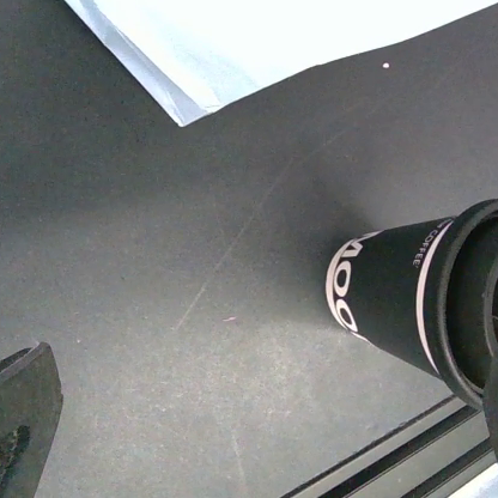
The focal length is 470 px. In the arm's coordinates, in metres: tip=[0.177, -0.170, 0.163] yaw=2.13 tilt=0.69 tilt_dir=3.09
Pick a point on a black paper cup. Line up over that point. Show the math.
Black paper cup: at (441, 293)
Spot straight below the gripper: (143, 307)
Gap right in the image ~ 0.092 m
Gap up in the image ~ 0.012 m
Image right, in the arm's axes = (cos(yaw), sin(yaw)) = (cos(2.13), sin(2.13)) = (-0.531, 0.848)
Image up, in the arm's axes = (-sin(yaw), cos(yaw)) = (-0.848, -0.531)
Move = gap right * image right + gap up * image up = 0.092 * (-0.531, 0.848) + 0.012 * (-0.848, -0.531) = (-0.059, 0.072) m
New position = tip + move = (0.177, -0.170) + (-0.059, 0.072) = (0.118, -0.098) m
Distance to move = sqrt((-0.059)**2 + 0.072**2) = 0.093 m
Lined up already (within 0.02 m)? 0.093 >= 0.02, so no
